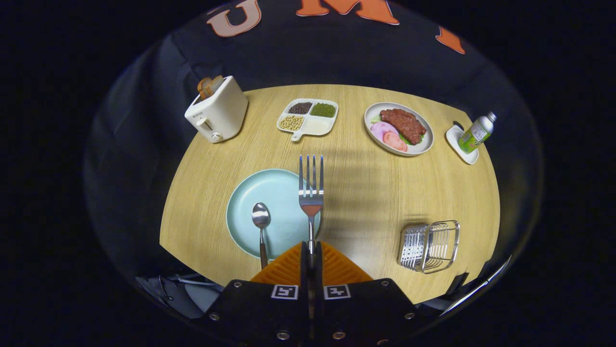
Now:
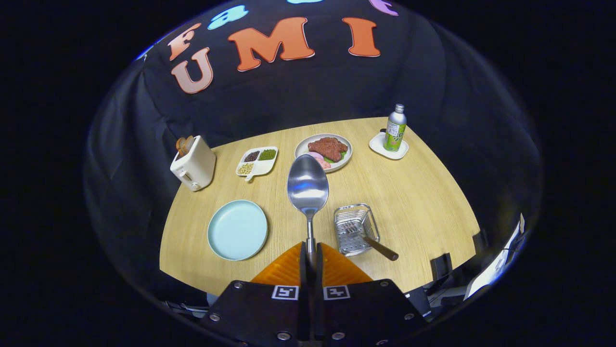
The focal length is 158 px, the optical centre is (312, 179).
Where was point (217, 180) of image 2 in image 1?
[247, 131]
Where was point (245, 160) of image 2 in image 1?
[291, 111]
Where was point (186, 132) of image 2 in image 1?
[213, 74]
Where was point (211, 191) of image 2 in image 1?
[238, 145]
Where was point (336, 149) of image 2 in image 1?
[416, 129]
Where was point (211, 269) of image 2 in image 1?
[226, 255]
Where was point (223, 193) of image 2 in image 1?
[255, 152]
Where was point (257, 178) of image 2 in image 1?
[307, 138]
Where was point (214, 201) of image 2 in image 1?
[241, 160]
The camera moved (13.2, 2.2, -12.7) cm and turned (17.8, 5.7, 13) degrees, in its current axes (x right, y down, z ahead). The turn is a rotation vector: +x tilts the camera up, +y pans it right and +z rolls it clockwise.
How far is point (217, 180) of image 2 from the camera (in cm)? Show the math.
In image 1: (247, 131)
Lens distortion: too large to triangulate
Depth: about 58.4 cm
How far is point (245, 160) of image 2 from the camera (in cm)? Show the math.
In image 1: (291, 111)
Lens distortion: too large to triangulate
Depth: about 62.1 cm
